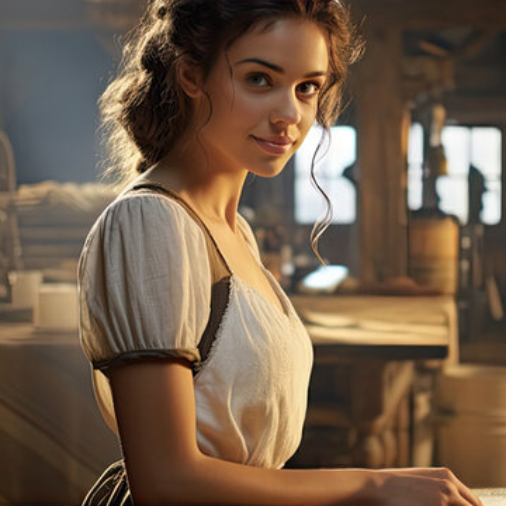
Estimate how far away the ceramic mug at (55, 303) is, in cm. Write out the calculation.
Edges: (32, 306), (79, 307)
Physical size: about 17.5 cm
Size in pixels = sqrt((79 - 32)^2 + (307 - 306)^2) = 47 px
Focal length: about 1140 px
Distance = focal length * physical size / size in pixels = 1140 * 17.5 / 47 = 424.5 cm
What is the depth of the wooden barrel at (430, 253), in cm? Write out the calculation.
Edges: (435, 210), (434, 291)
Physical size: about 38.0 cm
Size in pixels = sqrt((435 - 434)^2 + (291 - 210)^2) = 81 px
Distance = focal length * physical size / size in pixels = 1140 * 38.0 / 81 = 534.8 cm
